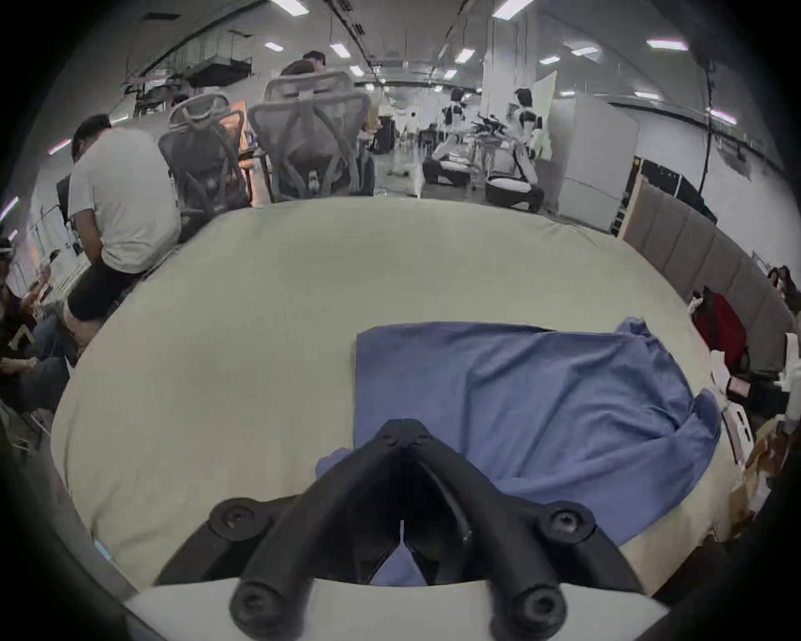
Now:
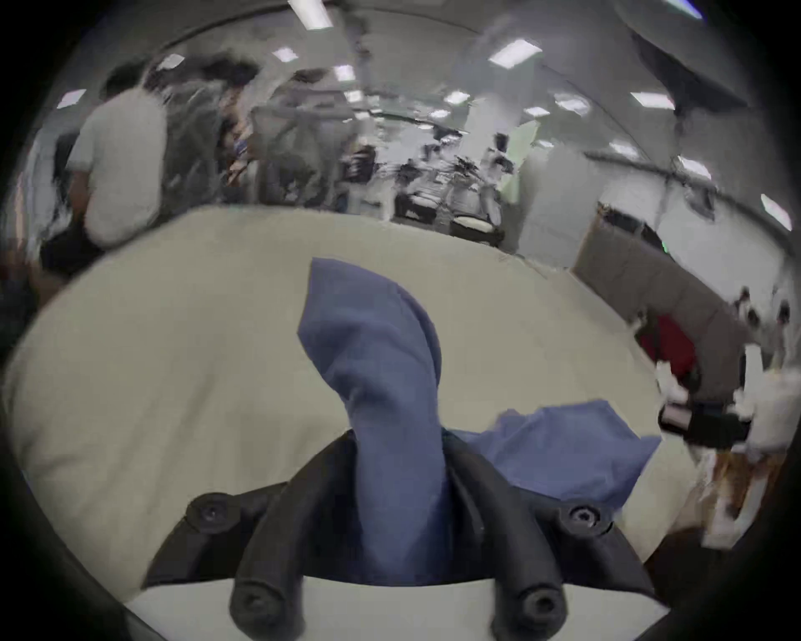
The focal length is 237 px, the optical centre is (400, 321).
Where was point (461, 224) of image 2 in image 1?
[496, 186]
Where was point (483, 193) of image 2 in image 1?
[515, 152]
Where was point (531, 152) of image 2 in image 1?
[556, 104]
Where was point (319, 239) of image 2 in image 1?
[364, 231]
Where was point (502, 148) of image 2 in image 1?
[526, 103]
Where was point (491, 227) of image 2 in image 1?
[528, 186]
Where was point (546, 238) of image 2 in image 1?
[585, 194]
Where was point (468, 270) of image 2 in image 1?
[528, 249]
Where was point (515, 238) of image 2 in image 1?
[553, 195]
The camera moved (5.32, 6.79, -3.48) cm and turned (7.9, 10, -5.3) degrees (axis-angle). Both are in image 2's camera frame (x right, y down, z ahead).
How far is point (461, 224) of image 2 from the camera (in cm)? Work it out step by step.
Match in image 1: (496, 186)
Lens distortion: too large to triangulate
Depth ~ 268.1 cm
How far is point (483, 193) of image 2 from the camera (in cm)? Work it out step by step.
Match in image 1: (515, 152)
Lens distortion: too large to triangulate
Depth ~ 256.1 cm
